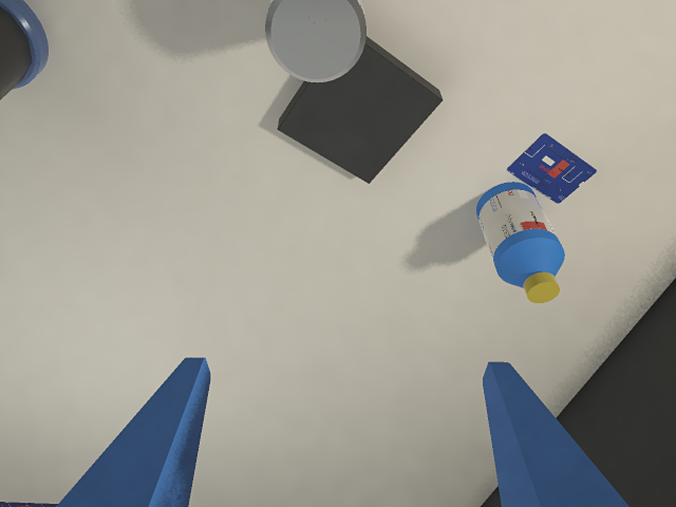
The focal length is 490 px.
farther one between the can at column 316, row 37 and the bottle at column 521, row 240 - The bottle.
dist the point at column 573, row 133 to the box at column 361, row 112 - 9 inches.
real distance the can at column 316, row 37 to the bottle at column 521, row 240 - 11 inches.
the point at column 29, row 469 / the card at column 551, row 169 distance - 45 inches.
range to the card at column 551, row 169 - 21 inches.
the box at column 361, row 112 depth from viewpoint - 18 inches.
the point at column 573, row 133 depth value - 20 inches.
